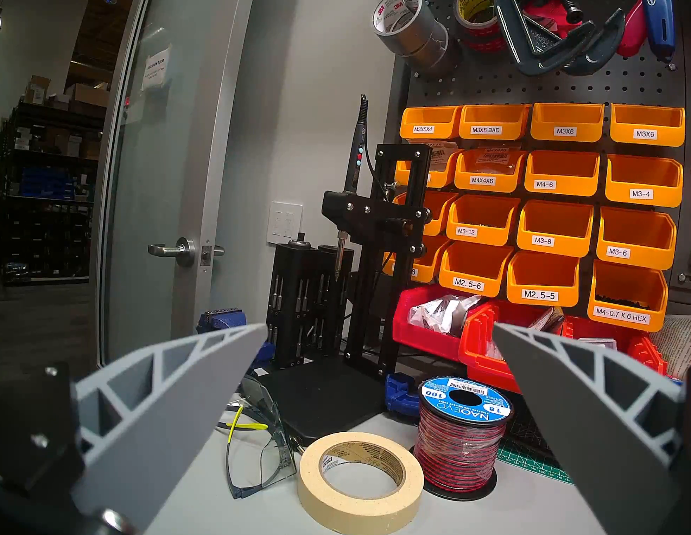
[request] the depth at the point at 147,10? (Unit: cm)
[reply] 134.8 centimeters
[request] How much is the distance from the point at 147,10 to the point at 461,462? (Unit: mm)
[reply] 2006 millimeters
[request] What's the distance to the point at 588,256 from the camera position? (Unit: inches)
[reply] 15.9 inches
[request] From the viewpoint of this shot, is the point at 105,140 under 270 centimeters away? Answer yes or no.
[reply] yes
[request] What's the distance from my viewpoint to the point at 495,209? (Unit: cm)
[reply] 47.2 centimeters
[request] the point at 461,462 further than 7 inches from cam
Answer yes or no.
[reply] yes
